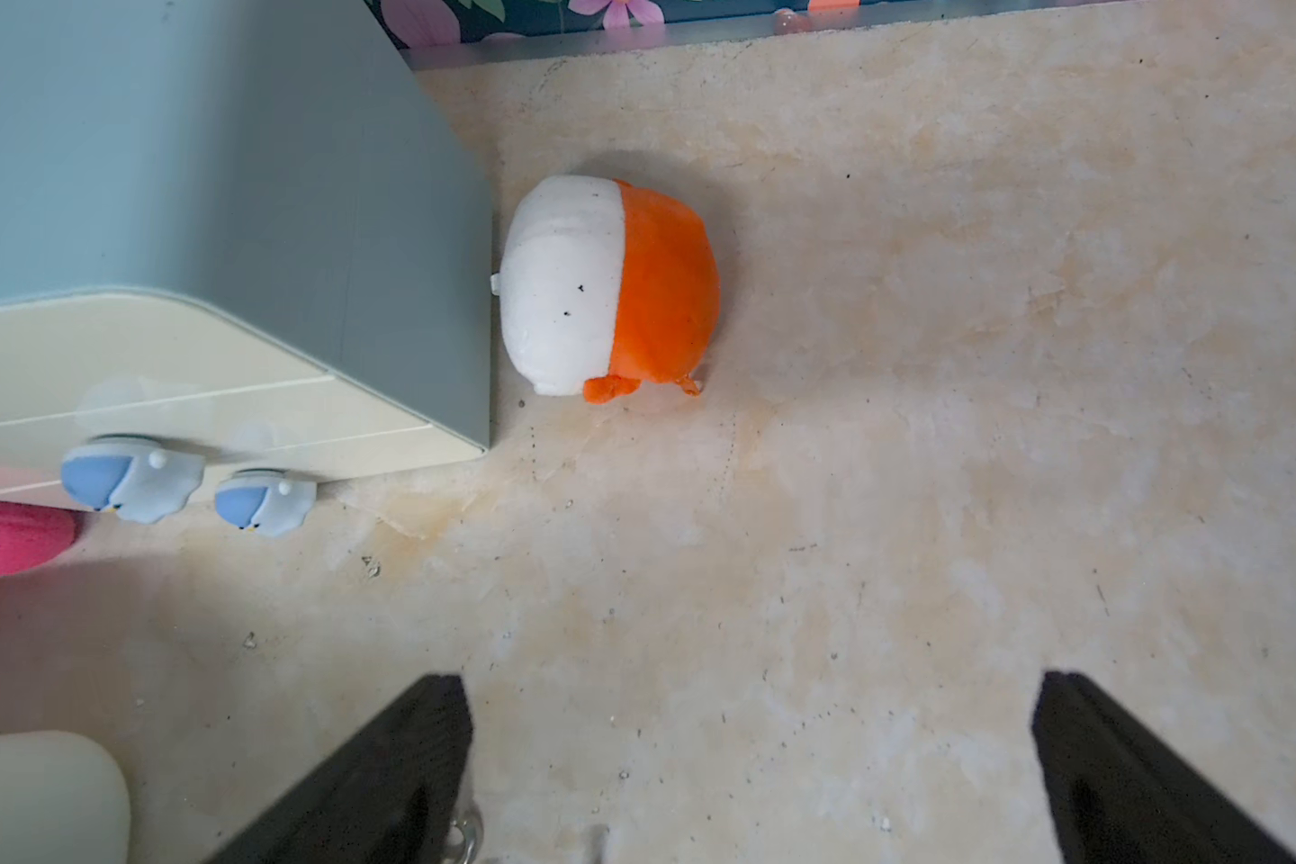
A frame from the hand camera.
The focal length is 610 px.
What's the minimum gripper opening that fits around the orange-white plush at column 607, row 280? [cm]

About 9.2 cm

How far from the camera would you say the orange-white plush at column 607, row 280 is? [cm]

About 23.8 cm

